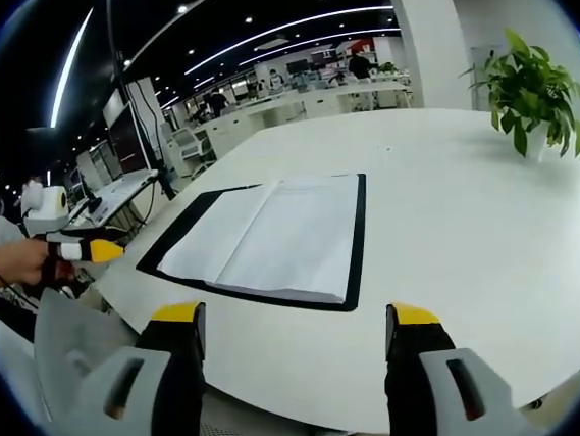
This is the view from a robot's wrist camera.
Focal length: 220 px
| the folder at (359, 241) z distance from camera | 29.6 cm |
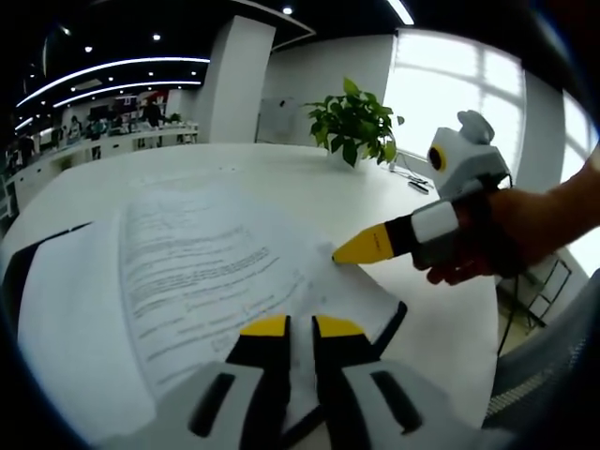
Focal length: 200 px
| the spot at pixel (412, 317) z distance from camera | 14.4 cm |
